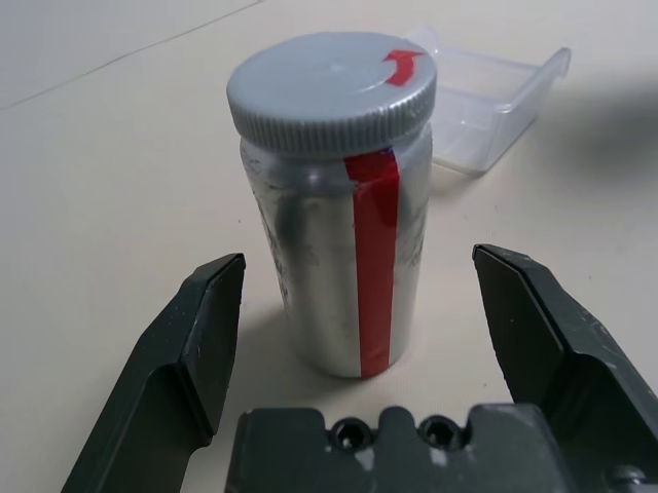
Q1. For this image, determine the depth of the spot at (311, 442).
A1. 5.9 centimeters

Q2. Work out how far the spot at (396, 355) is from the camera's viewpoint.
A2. 17.1 centimeters

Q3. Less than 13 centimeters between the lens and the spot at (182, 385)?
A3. yes

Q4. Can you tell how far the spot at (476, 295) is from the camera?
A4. 20.0 centimeters

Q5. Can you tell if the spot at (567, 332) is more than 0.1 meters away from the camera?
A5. no

